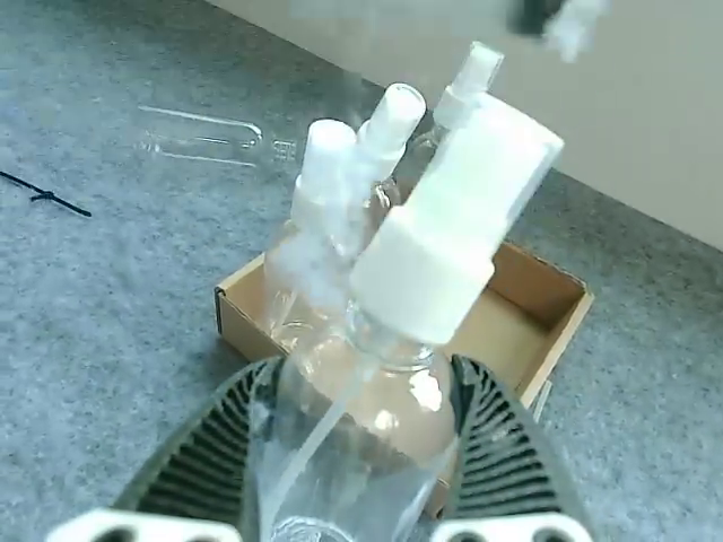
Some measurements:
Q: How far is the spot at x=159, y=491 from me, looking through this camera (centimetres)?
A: Estimated at 7.9 cm.
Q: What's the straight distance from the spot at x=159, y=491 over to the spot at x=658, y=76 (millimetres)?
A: Approximately 433 mm.
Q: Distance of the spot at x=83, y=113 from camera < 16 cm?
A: no
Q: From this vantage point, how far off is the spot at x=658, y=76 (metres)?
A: About 0.384 m from the camera.
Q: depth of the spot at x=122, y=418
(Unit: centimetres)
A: Roughly 24.1 cm from the viewpoint.
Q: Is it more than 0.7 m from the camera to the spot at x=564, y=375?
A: no
